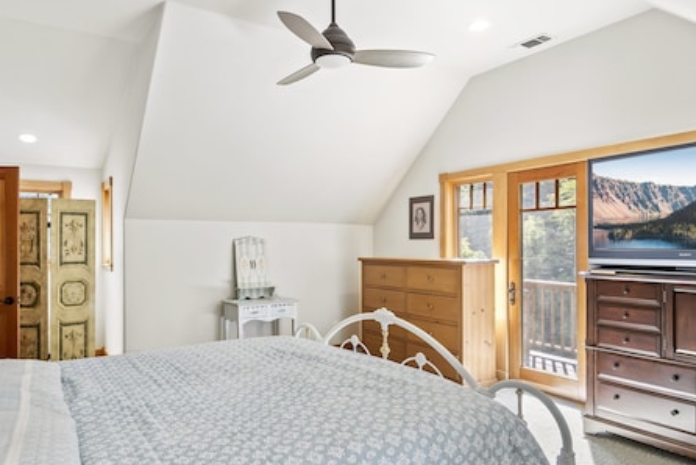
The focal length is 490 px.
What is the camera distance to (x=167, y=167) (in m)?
4.25

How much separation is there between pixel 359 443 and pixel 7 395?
108 cm

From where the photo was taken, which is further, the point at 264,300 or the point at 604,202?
the point at 264,300

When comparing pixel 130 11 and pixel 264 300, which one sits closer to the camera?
pixel 130 11

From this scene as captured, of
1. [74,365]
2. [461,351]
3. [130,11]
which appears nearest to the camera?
[74,365]

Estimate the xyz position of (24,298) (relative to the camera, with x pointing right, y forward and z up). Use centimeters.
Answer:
(-309, 428, -63)

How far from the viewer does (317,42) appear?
9.22 feet

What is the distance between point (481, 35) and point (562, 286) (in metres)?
2.16

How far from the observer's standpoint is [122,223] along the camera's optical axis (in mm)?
4477

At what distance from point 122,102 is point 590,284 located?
4.17 meters

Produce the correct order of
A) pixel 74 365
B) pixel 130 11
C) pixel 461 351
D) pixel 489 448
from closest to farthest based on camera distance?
pixel 489 448
pixel 74 365
pixel 130 11
pixel 461 351

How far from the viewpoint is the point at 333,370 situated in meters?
1.98

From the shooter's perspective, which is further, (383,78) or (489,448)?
(383,78)

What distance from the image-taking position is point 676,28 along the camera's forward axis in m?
3.65

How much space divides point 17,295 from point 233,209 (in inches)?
85.4

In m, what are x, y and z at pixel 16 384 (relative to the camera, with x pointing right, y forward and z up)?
(-1.10, 1.47, -0.51)

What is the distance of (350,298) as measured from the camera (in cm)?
586

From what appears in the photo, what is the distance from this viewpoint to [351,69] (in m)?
4.30

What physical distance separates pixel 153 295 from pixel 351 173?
241 cm

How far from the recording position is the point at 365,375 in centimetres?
190

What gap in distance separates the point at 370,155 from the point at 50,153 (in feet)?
12.3

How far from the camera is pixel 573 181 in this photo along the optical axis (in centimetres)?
428

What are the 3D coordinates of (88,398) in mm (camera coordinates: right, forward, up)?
(-902, 1565, -577)
